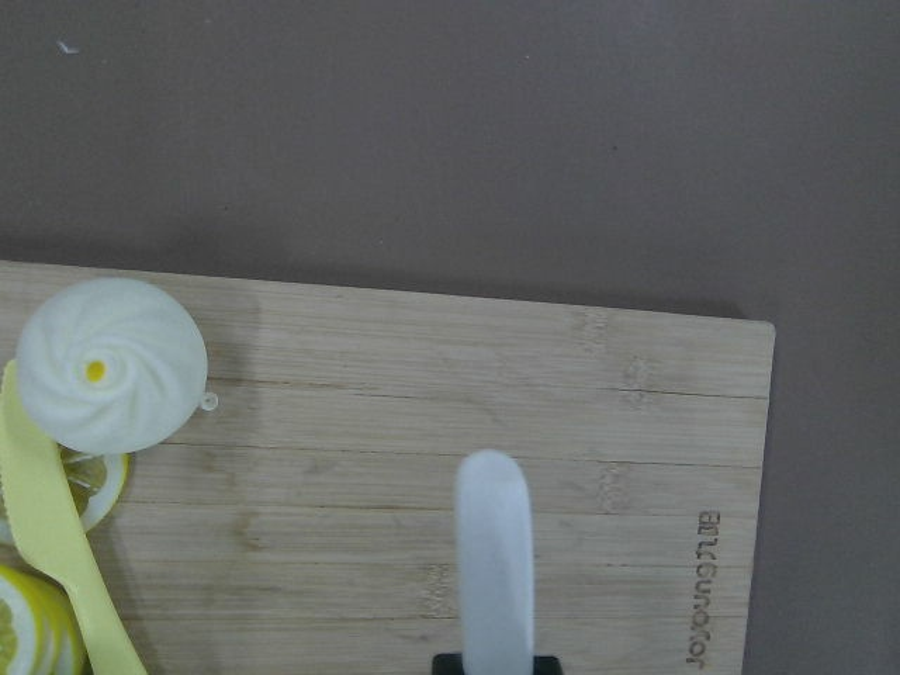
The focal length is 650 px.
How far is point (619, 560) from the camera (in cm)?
27.7
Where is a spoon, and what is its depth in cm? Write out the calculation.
Location: (494, 549)
Endpoints: (458, 564), (534, 561)
Size in pixels = √((534 - 458)² + (564 - 561)²) = 76 px
Physical size ≈ 1.7 cm
Distance = focal length · physical size / size in pixels = 650 · 1.7 / 76 = 14.5 cm
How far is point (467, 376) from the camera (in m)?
0.262
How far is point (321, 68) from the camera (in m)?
0.261
